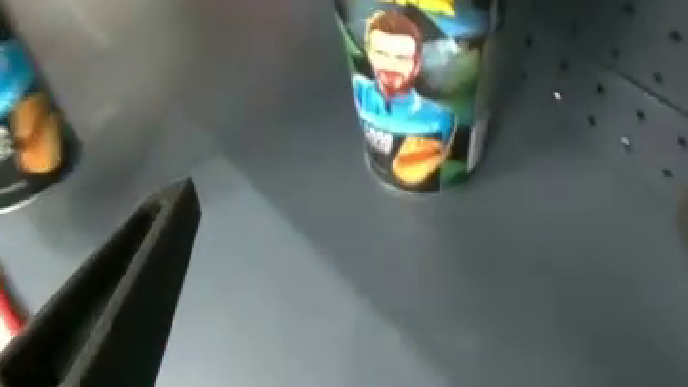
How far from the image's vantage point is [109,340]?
0.085m

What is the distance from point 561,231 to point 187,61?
271mm

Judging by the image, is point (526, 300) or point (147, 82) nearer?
point (526, 300)

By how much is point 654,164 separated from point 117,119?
1.072ft

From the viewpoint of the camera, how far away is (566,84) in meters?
0.346

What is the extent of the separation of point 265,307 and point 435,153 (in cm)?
11.6

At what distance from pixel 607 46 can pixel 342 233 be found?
0.169 m

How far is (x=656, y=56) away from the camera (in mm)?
295

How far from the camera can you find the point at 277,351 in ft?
1.014

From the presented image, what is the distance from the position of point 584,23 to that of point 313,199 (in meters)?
0.172

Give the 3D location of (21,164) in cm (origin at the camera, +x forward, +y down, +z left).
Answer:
(28.9, -1.2, 14.0)

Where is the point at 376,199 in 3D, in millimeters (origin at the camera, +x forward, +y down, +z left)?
(355, 4, -19)

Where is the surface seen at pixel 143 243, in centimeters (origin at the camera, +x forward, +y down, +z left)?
(10.1, 0.8, 3.1)

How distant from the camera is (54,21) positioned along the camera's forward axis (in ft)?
1.577

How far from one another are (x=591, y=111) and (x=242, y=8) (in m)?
0.259

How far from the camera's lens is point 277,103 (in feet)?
1.340

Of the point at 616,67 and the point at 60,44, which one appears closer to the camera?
the point at 616,67

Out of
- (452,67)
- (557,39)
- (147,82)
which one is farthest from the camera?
(147,82)

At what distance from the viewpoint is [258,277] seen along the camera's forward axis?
33.5 centimetres

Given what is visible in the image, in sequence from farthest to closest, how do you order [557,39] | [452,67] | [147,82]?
[147,82]
[557,39]
[452,67]

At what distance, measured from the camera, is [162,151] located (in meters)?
0.397

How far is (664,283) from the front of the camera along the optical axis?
0.306 meters

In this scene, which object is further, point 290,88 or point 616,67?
point 290,88
